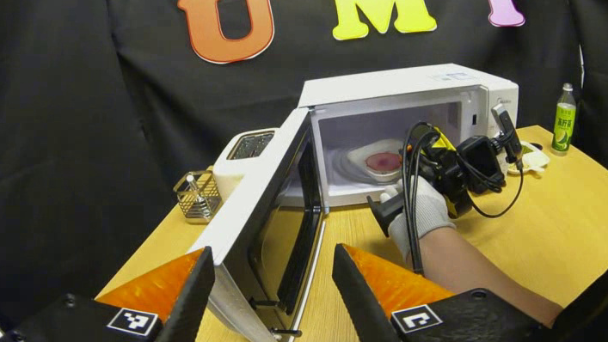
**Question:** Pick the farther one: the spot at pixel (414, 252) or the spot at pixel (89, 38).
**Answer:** The spot at pixel (89, 38)

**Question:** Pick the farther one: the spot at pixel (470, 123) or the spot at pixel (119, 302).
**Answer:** The spot at pixel (470, 123)

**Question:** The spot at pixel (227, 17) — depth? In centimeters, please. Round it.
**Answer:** 67 centimetres

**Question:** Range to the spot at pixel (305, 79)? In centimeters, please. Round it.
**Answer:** 78 centimetres

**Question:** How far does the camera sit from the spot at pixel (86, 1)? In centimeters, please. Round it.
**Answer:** 47 centimetres

